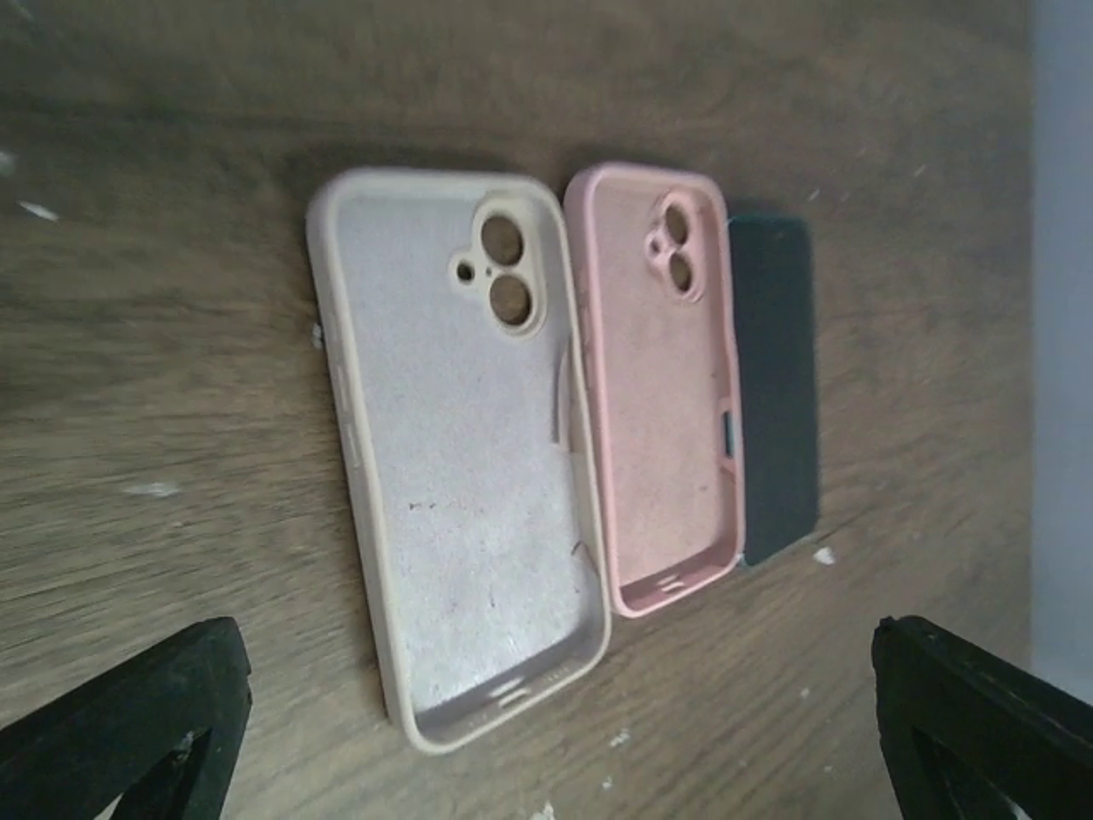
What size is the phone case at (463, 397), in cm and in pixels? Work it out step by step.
True size ≈ 15.4 cm
Opposite edges: (425, 171), (516, 713)
Size in the image = √((516 - 425)² + (713 - 171)²) = 550 px
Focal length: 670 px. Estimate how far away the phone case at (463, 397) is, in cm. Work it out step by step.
Depth = focal length · true size / size in the image = 670 · 15.4 / 550 = 18.8 cm
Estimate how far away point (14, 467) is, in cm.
12.5
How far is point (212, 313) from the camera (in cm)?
14.7
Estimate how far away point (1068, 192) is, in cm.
61.5
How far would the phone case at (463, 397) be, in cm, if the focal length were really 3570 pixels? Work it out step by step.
Depth = focal length · true size / size in the image = 3570 · 15.4 / 550 = 100.0 cm
